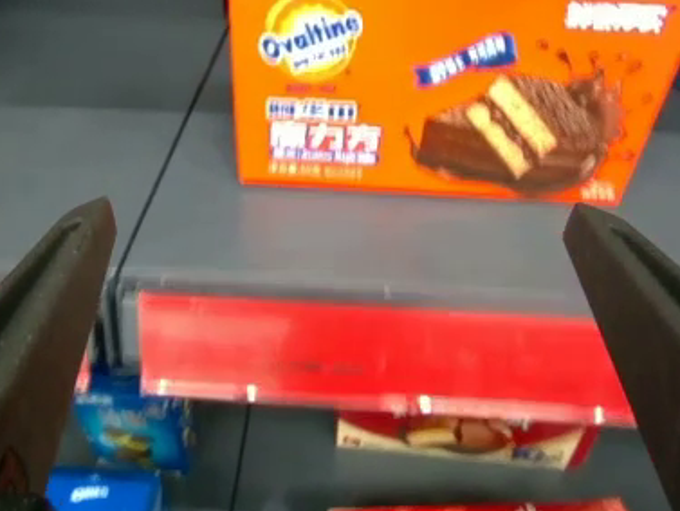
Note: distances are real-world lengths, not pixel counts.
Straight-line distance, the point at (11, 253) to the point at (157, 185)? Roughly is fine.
About 7 cm.
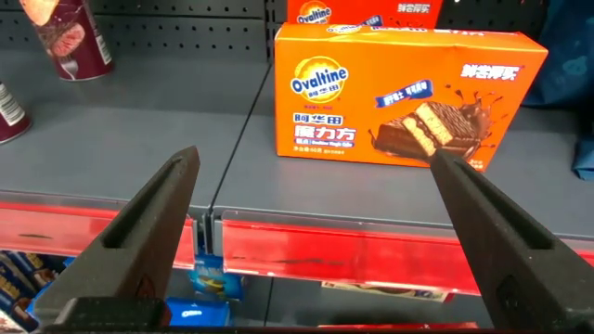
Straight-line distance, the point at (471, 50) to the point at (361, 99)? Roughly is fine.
About 8 cm.
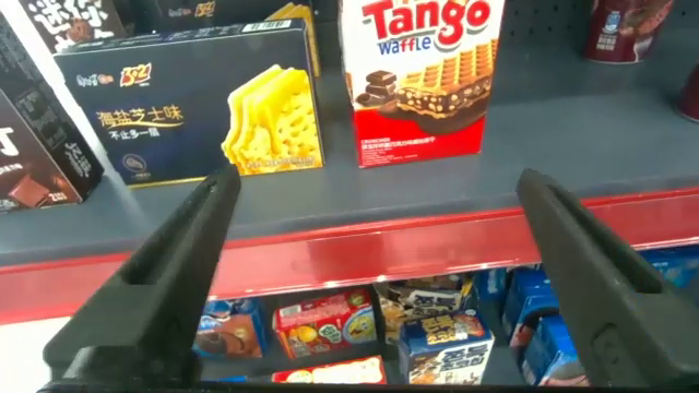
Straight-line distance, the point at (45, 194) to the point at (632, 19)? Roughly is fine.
About 57 cm.
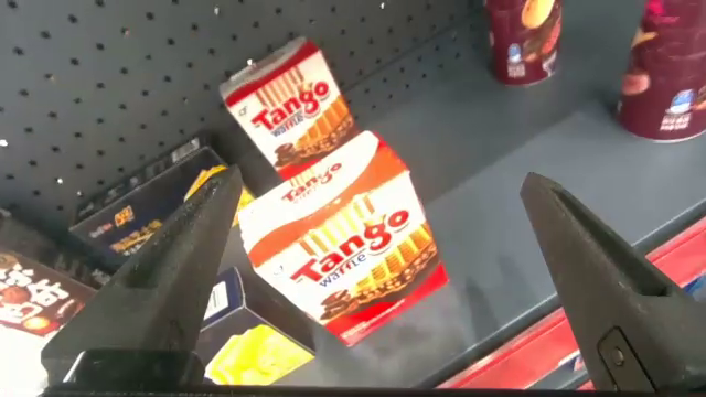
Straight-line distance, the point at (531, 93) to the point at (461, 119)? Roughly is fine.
About 8 cm.
